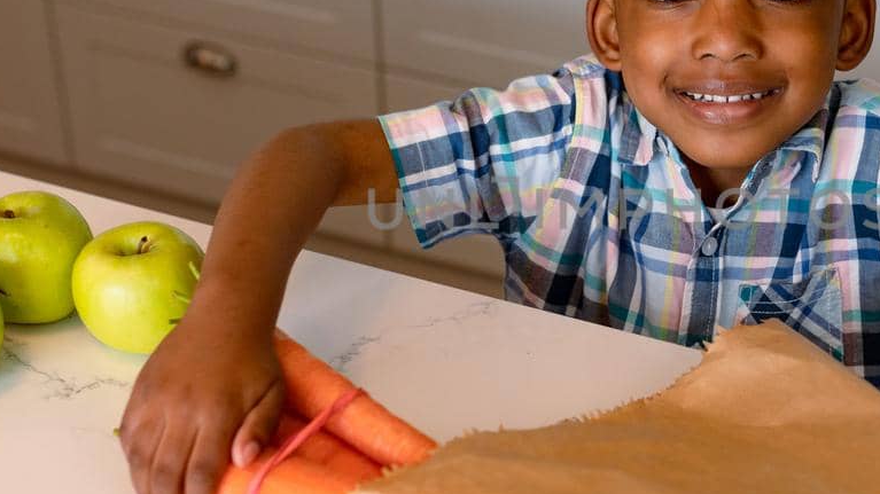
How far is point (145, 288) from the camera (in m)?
0.990
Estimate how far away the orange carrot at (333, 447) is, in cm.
87.3
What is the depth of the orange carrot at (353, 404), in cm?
88.5
